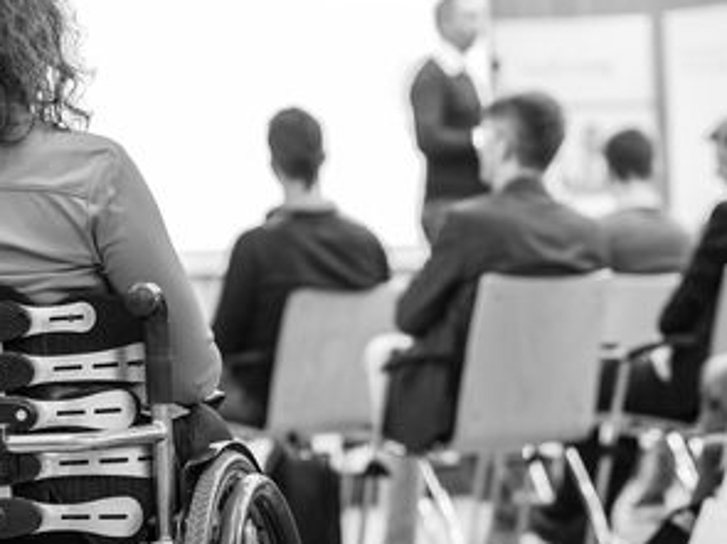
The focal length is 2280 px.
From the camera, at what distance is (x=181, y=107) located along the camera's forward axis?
10.1 m

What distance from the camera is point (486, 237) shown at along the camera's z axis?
565cm

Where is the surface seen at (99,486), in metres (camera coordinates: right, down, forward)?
(-0.32, 0.26, 2.76)

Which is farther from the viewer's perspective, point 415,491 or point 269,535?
point 415,491

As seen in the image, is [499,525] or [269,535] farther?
[499,525]

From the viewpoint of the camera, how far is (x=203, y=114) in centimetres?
1015

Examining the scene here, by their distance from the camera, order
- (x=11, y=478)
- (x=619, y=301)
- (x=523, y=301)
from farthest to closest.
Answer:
(x=619, y=301) → (x=523, y=301) → (x=11, y=478)

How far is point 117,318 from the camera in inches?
110

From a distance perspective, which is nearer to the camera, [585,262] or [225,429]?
[225,429]

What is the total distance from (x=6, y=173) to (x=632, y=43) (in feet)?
27.5

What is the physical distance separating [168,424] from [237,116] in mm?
7500

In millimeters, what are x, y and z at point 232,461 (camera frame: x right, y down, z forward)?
(-165, 241, 2906)

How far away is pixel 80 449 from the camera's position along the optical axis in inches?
107

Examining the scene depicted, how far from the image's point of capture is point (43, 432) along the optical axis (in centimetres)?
278

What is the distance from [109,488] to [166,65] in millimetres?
7461

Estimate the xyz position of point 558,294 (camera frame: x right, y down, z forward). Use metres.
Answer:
(0.48, 0.05, 5.56)

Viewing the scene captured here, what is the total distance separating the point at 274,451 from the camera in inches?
225

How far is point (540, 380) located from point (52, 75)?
2845 millimetres

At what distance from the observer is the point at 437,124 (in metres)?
7.73

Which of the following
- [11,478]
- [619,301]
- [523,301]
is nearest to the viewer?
[11,478]

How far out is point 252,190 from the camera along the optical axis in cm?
1023

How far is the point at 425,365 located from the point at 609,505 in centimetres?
147

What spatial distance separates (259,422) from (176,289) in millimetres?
2915
